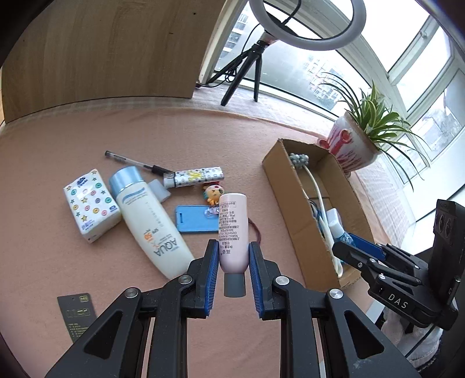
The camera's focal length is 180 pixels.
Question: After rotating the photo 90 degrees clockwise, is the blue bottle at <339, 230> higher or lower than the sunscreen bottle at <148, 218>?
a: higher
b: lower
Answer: b

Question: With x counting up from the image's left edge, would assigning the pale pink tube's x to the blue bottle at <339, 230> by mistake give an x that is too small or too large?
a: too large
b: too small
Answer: b

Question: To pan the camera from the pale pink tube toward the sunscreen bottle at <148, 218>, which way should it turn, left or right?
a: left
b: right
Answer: a

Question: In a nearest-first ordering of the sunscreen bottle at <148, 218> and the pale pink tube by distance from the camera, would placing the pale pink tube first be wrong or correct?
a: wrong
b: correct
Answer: b

